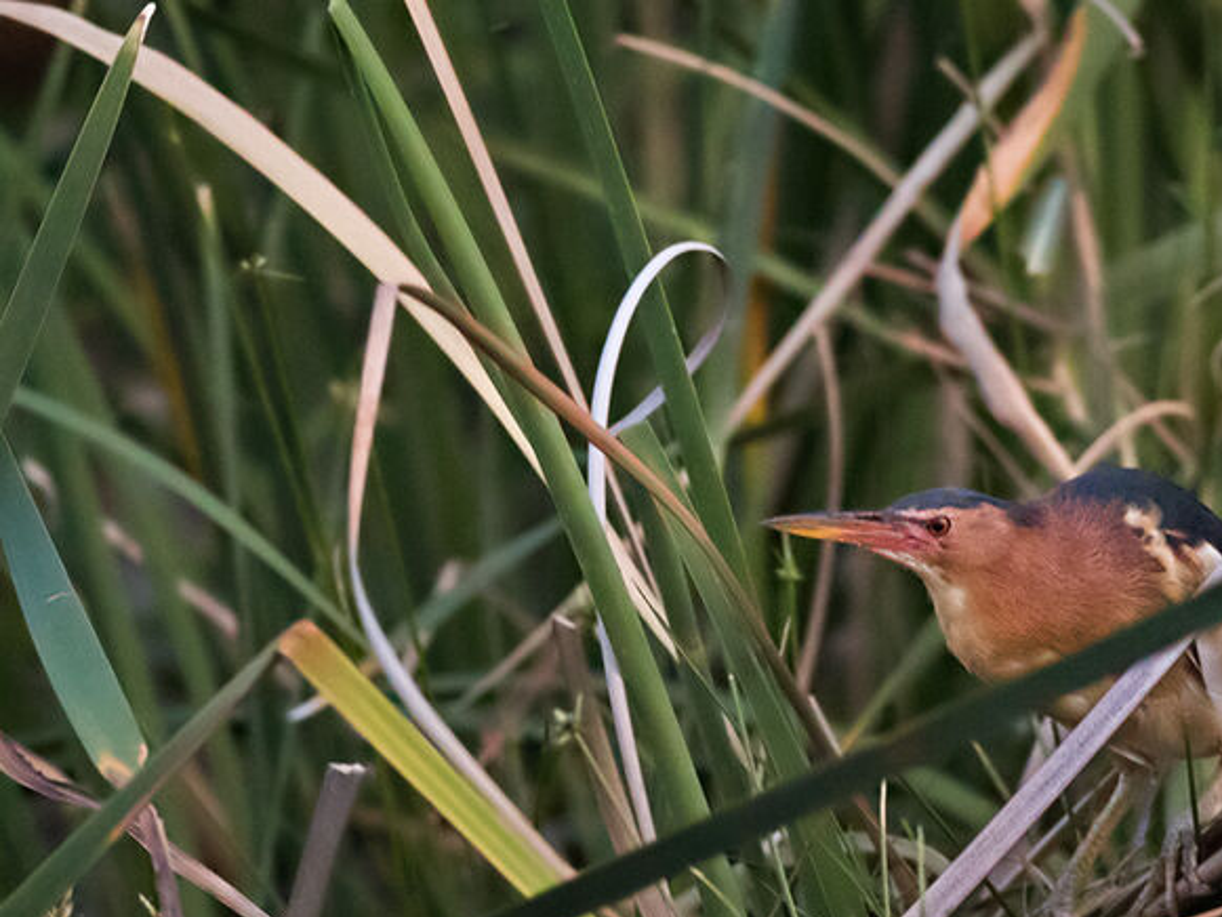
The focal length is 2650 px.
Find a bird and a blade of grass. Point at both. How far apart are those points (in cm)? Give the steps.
Bird: pixel (1084, 600), depth ~ 95.2 cm
Blade of grass: pixel (882, 230), depth ~ 107.2 cm
Gap across the image ~ 16.4 cm
Depth gap = 107.2 - 95.2 = 12.0 cm
Total distance = sqrt(gap across the image**2 + depth gap**2) = sqrt(16.4**2 + 12.0**2) = 20.3 cm
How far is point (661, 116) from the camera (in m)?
1.272
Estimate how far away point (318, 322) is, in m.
1.148
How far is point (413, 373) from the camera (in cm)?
114.3
